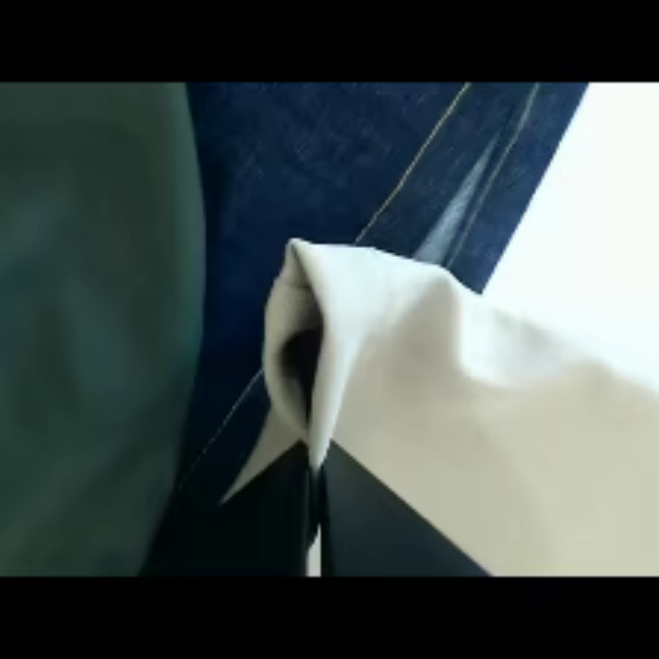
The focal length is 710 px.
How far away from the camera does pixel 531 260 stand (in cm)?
17.8

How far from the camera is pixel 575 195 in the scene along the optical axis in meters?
0.176

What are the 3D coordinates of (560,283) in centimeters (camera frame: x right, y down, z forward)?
(6.5, -1.5, 18.2)

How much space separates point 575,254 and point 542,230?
11mm

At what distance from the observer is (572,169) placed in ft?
0.572

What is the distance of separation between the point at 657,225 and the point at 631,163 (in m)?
0.018

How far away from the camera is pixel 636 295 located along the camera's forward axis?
0.186 metres

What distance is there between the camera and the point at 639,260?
18.4 cm

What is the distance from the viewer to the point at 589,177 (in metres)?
0.176

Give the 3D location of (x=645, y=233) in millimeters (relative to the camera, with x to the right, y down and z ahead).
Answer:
(87, -28, 182)

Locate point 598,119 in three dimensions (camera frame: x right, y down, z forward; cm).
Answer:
(7.1, -5.4, 17.1)

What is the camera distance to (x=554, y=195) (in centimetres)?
17.5

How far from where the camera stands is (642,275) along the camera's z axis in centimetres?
18.5

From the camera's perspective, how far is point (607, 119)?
17.2 centimetres
